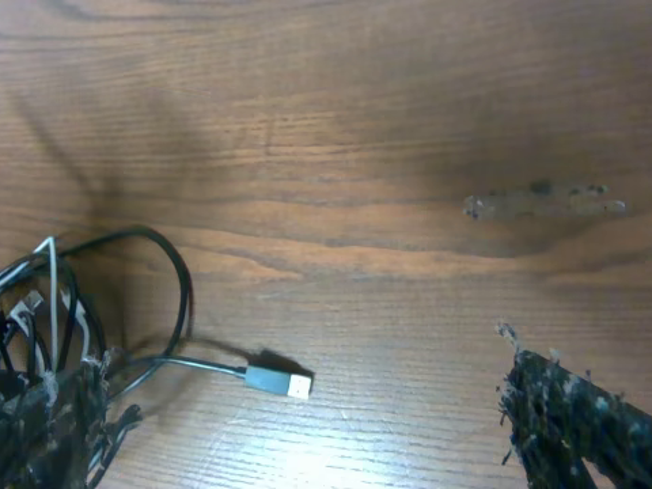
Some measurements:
> Let me know the depth of pixel (300, 193).
A: 590mm B: 415mm C: 839mm D: 292mm
D
> Pixel (363, 256) and pixel (60, 158): which one is nearer to the camera?
A: pixel (60, 158) B: pixel (363, 256)
B
> Out of pixel (624, 378) and pixel (160, 262), which one is the farther away?
A: pixel (160, 262) B: pixel (624, 378)
A
> Tell me how far into the scene pixel (609, 299) sits, measured from the camera.
A: 128mm B: 458mm C: 242mm
C
> So how far away from us is pixel (620, 52) in this picture?
A: 1446mm B: 821mm C: 466mm D: 265mm
D
> Please estimate how far pixel (363, 256) lies from pixel (609, 299).
A: 586mm B: 132mm C: 278mm
B
> How far would I have to move to get from pixel (300, 193) to pixel (620, 52) in a straight line?
A: 141mm B: 97mm C: 203mm
C
> Using depth, how far is pixel (60, 158) from pixel (160, 262)?
A: 264mm B: 137mm
B
